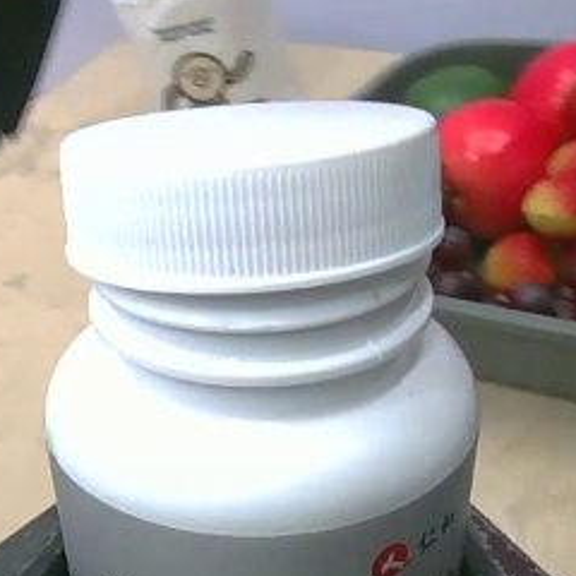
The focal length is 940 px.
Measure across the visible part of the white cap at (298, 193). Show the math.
Physical span ≈ 3.6 cm
Edge pixels: (66, 214), (439, 181)
Apparent span = √((439 − 66)² + (214 − 181)²) = 374 px
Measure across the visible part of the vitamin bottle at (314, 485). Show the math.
Physical span ≈ 4.5 cm
Edge pixels: (60, 509), (471, 471)
Apparent span = √((471 − 60)² + (509 − 471)²) = 413 px
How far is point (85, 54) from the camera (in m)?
0.84
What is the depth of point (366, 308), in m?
0.09
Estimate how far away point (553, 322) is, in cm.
40.5
